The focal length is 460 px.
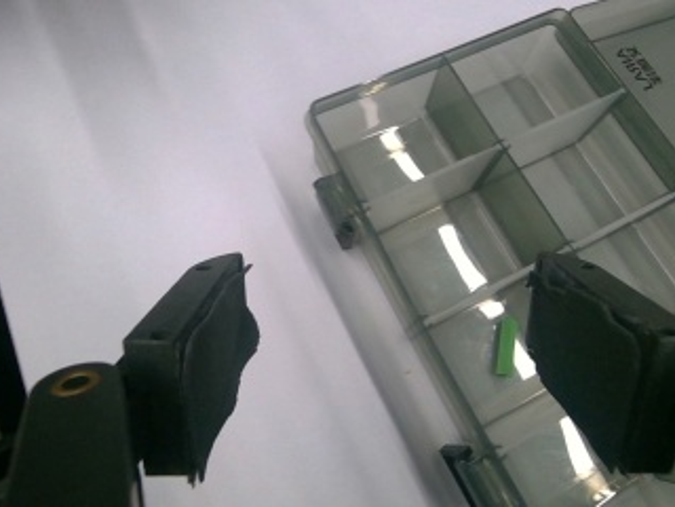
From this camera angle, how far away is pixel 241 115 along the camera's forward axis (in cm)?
23.2

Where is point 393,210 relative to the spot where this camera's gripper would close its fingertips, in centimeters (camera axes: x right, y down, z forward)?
(1.2, -2.5, 7.9)

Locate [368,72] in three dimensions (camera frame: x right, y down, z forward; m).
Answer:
(0.016, -0.096, 0.242)

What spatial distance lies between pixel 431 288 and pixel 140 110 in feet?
0.549

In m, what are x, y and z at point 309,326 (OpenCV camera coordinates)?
(-0.012, 0.032, 0.201)

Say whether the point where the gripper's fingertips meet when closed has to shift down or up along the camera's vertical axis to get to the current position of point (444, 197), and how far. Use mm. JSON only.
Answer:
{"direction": "up", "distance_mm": 32}

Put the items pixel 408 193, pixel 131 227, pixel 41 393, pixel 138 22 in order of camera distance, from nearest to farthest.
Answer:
pixel 41 393
pixel 408 193
pixel 131 227
pixel 138 22

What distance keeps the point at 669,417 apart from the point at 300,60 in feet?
0.747

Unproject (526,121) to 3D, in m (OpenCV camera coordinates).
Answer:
(0.097, -0.068, 0.233)

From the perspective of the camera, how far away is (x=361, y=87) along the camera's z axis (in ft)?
0.627

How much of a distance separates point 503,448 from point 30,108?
27.1cm

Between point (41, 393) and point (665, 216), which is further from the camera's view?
point (665, 216)

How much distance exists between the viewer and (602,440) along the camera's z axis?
0.074m

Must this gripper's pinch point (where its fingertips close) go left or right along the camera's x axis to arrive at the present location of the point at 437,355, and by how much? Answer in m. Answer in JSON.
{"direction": "right", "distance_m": 0.023}

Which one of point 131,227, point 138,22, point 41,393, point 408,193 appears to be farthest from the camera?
point 138,22

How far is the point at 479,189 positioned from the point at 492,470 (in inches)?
4.79

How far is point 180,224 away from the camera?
0.213 m

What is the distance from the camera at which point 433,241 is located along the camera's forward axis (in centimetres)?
21.3

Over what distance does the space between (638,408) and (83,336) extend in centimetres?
20.1

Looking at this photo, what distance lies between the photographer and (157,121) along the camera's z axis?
0.229 metres

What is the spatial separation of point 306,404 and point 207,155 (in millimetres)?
126

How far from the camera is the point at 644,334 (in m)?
0.066

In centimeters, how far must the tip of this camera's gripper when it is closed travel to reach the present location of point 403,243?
10.2

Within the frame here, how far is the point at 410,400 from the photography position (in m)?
0.193

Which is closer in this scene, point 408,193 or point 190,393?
point 190,393

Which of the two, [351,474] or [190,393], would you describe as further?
[351,474]

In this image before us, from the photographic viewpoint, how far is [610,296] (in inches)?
2.98
